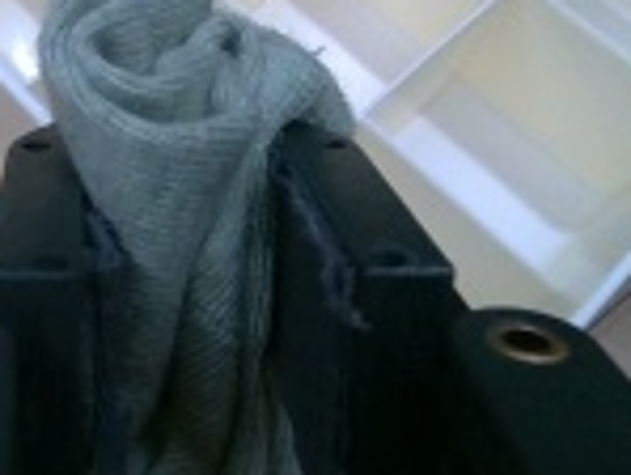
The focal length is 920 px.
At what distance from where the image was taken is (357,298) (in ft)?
0.245

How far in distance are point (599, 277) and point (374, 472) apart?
13.0cm

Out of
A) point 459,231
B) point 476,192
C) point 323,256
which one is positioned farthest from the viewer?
point 476,192

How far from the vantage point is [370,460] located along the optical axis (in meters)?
0.079

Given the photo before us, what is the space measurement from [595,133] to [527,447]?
21.9 cm

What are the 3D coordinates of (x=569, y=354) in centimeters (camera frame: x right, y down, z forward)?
(1.7, 0.8, 7.3)

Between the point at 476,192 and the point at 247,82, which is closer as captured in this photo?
the point at 247,82

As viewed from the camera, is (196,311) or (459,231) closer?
(196,311)

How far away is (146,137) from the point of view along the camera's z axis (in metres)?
0.085

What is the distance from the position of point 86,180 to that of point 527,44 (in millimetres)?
197

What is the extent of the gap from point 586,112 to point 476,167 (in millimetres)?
32

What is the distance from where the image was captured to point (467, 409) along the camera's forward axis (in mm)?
70

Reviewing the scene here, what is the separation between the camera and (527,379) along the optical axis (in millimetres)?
70

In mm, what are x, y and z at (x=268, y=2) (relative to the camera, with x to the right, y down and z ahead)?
(-14, -73, 285)

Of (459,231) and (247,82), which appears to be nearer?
(247,82)

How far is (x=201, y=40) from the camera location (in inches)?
3.68

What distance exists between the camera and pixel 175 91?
9.1 cm

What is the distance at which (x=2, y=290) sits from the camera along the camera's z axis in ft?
0.225

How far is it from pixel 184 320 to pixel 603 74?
0.621 ft

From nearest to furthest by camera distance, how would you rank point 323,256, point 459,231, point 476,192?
point 323,256, point 459,231, point 476,192

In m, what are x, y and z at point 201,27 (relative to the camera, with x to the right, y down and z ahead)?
(-0.012, -0.022, 0.095)

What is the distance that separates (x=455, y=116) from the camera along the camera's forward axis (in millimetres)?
283
